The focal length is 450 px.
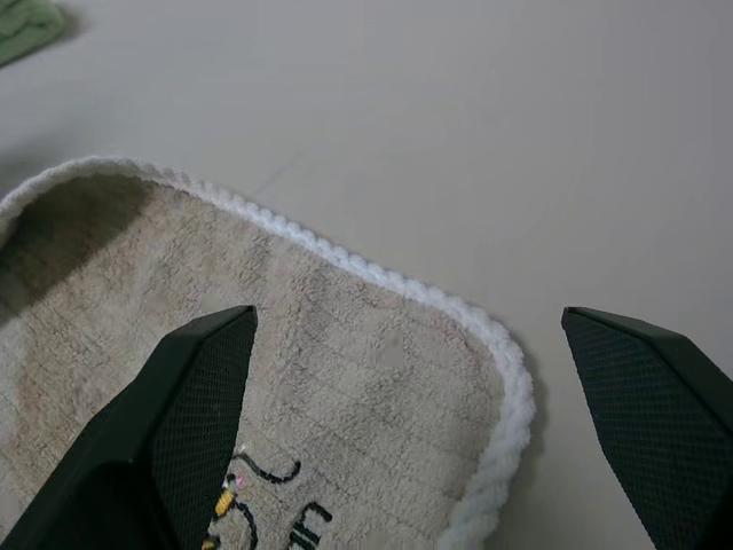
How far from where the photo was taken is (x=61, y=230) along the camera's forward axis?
0.762 ft

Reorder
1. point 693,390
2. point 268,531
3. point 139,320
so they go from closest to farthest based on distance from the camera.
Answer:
1. point 693,390
2. point 268,531
3. point 139,320

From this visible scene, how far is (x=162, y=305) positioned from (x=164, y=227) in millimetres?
49

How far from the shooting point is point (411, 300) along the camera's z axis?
0.176 metres

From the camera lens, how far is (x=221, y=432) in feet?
0.255

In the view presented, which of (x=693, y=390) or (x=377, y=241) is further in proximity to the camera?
(x=377, y=241)

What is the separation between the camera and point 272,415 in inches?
6.31

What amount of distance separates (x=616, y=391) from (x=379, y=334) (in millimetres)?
97

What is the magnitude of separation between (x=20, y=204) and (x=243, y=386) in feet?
0.603

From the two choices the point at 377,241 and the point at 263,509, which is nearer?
the point at 263,509

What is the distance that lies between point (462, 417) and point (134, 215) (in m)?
0.192

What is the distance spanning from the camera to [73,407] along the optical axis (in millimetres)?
179

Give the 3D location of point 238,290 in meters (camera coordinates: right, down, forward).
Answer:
(-0.052, 0.007, 0.192)

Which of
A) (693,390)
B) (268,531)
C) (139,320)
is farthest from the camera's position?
(139,320)

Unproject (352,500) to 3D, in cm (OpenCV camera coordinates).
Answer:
(-0.3, 7.2, 14.2)

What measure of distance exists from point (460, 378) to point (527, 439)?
2.8 centimetres

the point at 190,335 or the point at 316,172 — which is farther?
the point at 316,172

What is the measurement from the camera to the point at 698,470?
0.061 metres

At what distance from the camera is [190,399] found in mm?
65

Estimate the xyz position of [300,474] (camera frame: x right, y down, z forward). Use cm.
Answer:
(-2.0, 6.6, 14.7)

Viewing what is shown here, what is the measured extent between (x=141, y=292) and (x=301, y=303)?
0.257 feet

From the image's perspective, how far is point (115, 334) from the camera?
19.7 cm

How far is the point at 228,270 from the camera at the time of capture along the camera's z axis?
0.199 m
